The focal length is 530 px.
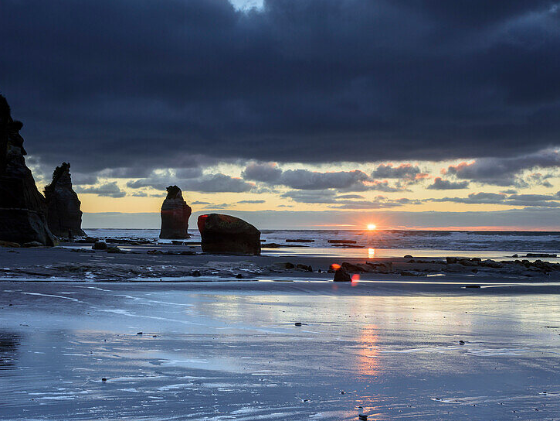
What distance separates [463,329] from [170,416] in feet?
23.0

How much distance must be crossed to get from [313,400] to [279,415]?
566 mm

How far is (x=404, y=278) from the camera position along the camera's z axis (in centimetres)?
2333

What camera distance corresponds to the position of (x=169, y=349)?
24.1 feet

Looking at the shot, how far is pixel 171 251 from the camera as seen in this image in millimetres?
36297

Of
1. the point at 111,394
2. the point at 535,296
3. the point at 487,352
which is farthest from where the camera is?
the point at 535,296

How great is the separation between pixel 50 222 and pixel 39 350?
70.9m

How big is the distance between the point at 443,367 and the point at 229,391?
9.34ft

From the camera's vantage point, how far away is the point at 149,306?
480 inches

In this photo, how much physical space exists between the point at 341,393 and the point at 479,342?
4149 mm

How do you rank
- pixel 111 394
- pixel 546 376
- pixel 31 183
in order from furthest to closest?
pixel 31 183
pixel 546 376
pixel 111 394

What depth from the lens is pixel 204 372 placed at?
5991 millimetres

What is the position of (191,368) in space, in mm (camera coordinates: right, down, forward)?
(-1024, 1843, 6178)

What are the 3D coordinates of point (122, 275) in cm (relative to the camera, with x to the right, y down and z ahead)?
(-583, 240, 1972)

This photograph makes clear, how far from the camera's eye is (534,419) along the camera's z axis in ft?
14.7

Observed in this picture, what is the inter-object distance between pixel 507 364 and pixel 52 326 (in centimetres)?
700

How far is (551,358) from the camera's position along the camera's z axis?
715cm

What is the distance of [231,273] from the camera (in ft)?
73.4

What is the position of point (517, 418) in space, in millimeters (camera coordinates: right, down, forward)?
(2036, 1783, 4492)

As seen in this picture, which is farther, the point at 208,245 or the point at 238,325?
the point at 208,245

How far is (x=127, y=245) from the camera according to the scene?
50.6 m

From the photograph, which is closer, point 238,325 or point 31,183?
point 238,325

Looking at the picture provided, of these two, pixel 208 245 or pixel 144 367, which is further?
pixel 208 245
